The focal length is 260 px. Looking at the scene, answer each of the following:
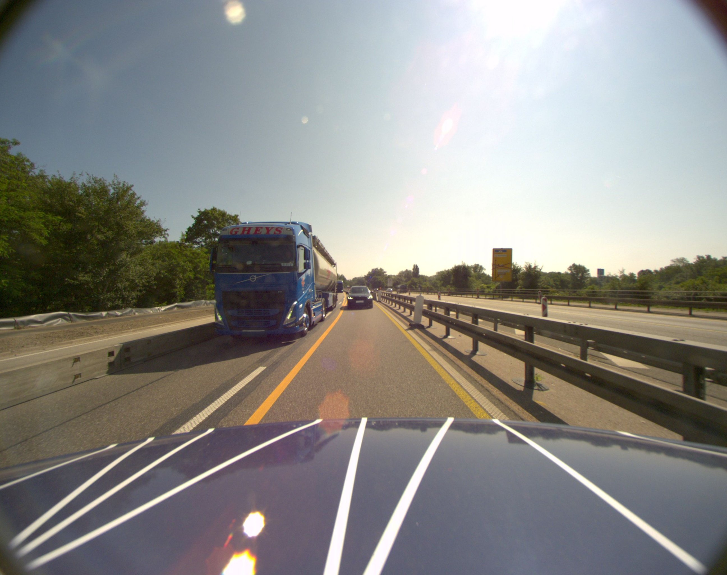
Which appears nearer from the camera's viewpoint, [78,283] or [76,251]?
[78,283]

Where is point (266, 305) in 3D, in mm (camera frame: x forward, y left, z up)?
(7030, 2714, -412)

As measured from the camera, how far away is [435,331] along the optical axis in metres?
9.26

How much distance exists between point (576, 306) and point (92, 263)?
32868 millimetres

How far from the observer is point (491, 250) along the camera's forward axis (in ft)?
130

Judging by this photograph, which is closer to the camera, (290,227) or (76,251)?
(290,227)

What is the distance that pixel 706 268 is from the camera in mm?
68065

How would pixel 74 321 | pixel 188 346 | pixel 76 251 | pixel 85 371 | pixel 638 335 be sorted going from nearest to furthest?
pixel 85 371, pixel 188 346, pixel 638 335, pixel 74 321, pixel 76 251

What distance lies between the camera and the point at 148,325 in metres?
12.2

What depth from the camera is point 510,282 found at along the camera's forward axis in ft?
137

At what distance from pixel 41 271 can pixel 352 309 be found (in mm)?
17622

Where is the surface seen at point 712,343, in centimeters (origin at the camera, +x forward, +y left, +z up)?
(811, -1104, -168)

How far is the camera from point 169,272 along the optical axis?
66.5 feet

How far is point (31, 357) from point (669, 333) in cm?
2104

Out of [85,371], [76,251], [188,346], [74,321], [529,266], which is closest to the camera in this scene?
[85,371]

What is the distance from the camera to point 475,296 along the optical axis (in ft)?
124

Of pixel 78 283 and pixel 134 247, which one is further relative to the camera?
pixel 134 247

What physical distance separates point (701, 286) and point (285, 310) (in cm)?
2859

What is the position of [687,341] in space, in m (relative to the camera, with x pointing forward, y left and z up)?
(8.44, -10.68, -1.69)

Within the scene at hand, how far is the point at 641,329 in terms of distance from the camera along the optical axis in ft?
34.8

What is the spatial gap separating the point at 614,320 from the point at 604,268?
14705 millimetres

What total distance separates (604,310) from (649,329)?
7941 millimetres

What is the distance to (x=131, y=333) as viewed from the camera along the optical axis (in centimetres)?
1042
